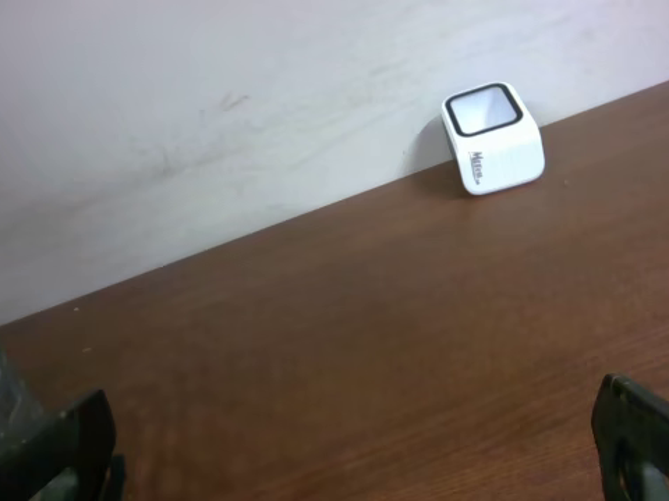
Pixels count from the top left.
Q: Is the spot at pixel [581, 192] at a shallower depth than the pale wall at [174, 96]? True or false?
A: True
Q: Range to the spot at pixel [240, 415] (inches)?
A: Depth: 13.7 inches.
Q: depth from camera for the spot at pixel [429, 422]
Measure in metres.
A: 0.285 metres.
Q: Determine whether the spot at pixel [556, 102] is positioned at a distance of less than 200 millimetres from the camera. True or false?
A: False
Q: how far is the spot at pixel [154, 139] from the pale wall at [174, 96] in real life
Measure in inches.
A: I get 2.5 inches.
